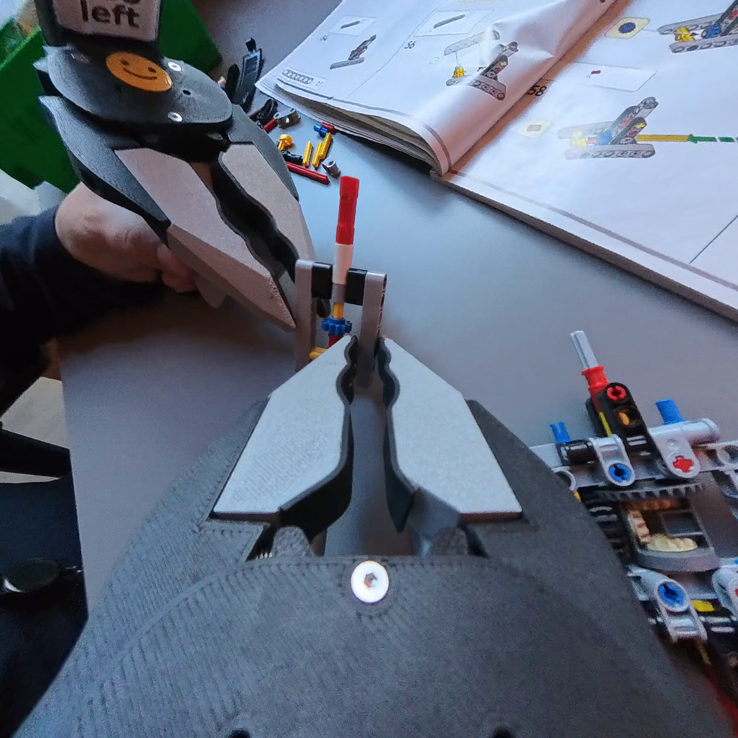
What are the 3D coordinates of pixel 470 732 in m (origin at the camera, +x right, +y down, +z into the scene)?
(0.012, 0.043, 0.037)

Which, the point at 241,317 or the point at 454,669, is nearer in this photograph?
the point at 454,669

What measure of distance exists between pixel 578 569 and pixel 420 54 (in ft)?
0.969

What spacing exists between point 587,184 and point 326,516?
19.1 cm

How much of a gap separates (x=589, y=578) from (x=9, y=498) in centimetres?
43.0

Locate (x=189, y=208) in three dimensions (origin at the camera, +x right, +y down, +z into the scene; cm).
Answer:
(-7.7, -6.9, 13.3)

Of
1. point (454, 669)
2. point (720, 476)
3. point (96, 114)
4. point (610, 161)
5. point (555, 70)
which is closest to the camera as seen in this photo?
point (454, 669)

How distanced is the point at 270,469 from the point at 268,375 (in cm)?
12.9

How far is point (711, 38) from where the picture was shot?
0.505ft

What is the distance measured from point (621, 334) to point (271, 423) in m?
0.145

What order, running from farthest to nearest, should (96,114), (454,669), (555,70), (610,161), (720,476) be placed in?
(555,70) > (610,161) > (96,114) > (720,476) > (454,669)

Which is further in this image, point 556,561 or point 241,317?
point 241,317

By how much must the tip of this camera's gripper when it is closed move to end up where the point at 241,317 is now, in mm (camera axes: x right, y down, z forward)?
(-90, -23, 67)

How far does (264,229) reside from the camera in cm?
15.7

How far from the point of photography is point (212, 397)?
0.205 metres

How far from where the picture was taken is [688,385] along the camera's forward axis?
0.386ft

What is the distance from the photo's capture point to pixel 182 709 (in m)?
0.038

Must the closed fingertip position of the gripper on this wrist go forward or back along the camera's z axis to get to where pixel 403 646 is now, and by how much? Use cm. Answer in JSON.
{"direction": "back", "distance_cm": 11.0}

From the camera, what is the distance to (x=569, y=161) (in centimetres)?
16.1

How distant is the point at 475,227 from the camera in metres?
0.175

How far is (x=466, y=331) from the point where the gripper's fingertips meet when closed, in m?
0.050

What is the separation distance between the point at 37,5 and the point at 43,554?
347 millimetres

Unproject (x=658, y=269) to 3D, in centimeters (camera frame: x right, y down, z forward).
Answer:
(12.1, -4.2, 13.0)

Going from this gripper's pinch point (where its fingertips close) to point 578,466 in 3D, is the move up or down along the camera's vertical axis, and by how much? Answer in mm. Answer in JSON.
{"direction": "down", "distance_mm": 48}

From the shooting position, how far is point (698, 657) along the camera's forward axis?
9.4 centimetres

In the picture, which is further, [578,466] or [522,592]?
[578,466]

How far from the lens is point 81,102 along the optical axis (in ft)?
0.418
